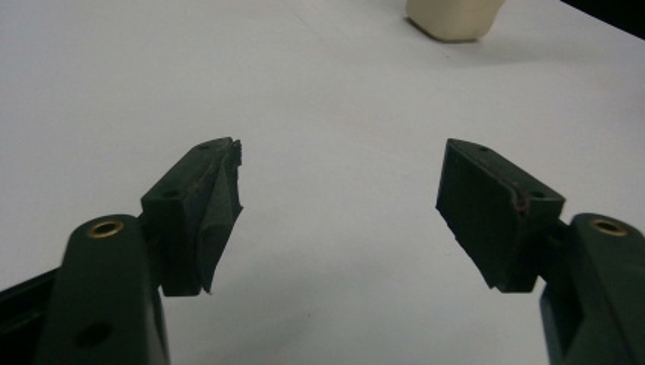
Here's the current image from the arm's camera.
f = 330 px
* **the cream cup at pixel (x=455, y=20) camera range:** 0.333m
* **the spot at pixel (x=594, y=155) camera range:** 0.247m
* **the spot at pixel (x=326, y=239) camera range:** 0.154m
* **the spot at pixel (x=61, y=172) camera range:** 0.154m
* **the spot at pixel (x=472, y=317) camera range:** 0.139m
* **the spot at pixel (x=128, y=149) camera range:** 0.171m
